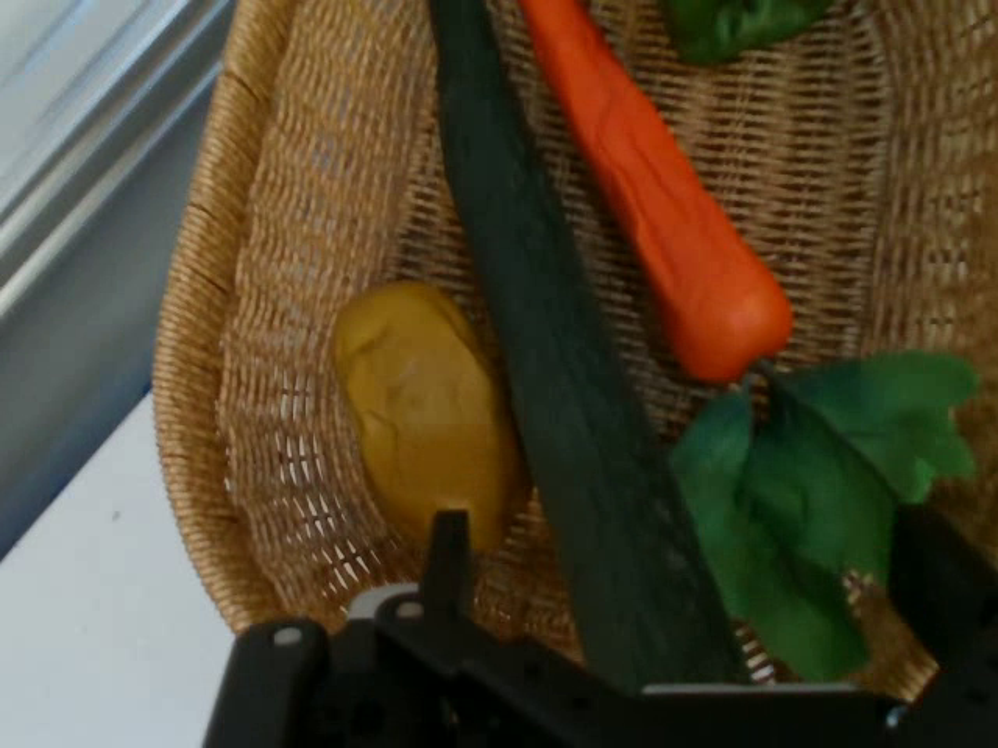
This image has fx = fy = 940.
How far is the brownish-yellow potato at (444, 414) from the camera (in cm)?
30.1
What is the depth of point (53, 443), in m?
0.420
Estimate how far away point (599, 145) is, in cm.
32.9
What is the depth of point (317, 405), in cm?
35.5
